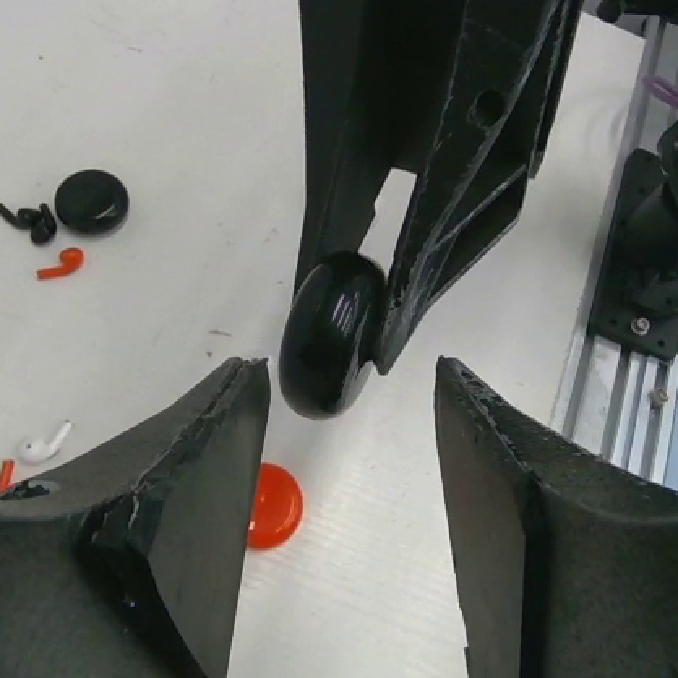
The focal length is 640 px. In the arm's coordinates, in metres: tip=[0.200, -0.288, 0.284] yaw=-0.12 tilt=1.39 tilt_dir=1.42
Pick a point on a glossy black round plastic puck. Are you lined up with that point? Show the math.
Glossy black round plastic puck: at (91, 203)
Where the gripper would land if it went straight down: (331, 404)
Gap right in the image ≈ -0.138 m
Gap up in the image ≈ 0.210 m
Image right, in the arm's axes = (cos(yaw), sin(yaw)) = (cos(-0.12), sin(-0.12)) = (0.993, -0.120)
Image up, in the arm's axes = (-sin(yaw), cos(yaw)) = (0.120, 0.993)
Move = gap right × image right + gap up × image up = -0.138 × (0.993, -0.120) + 0.210 × (0.120, 0.993) = (-0.112, 0.225) m
Target = tip + move = (0.200, -0.288) + (-0.112, 0.225) = (0.088, -0.063) m
Distance to move = √((-0.112)² + 0.225²) = 0.251 m
Lined up (within 0.02 m)? 0.251 ≥ 0.02, so no
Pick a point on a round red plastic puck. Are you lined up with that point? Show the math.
Round red plastic puck: at (278, 495)
Where the gripper would land if it went straight down: (331, 404)
Gap right in the image ≈ 0.002 m
Gap up in the image ≈ 0.023 m, ignoring height (the point only appears below the landing spot because of the viewpoint)
Image right, in the arm's axes = (cos(yaw), sin(yaw)) = (cos(-0.12), sin(-0.12)) = (0.993, -0.120)
Image up, in the arm's axes = (-sin(yaw), cos(yaw)) = (0.120, 0.993)
Move = gap right × image right + gap up × image up = 0.002 × (0.993, -0.120) + 0.023 × (0.120, 0.993) = (0.005, 0.023) m
Target = tip + move = (0.200, -0.288) + (0.005, 0.023) = (0.205, -0.265) m
Distance to move = √(0.005² + 0.023²) = 0.024 m
Lined up (within 0.02 m)? 0.024 ≥ 0.02, so no
